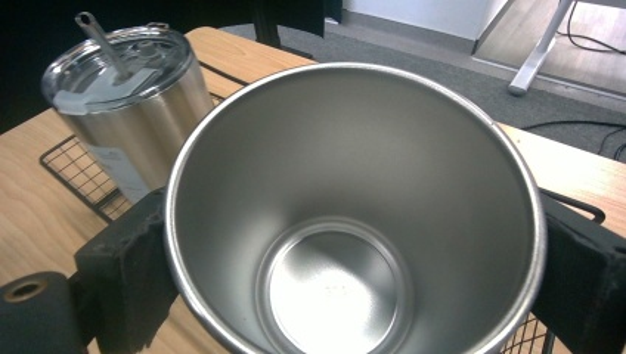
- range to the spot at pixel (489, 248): 3.1 inches
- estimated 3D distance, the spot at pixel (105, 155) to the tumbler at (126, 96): 1.7 inches
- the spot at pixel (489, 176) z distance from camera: 3.1 inches
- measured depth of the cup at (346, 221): 4.7 inches
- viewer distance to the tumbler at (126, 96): 6.7 inches
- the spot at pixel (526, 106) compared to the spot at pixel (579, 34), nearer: The spot at pixel (526, 106)
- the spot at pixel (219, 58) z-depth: 20.1 inches
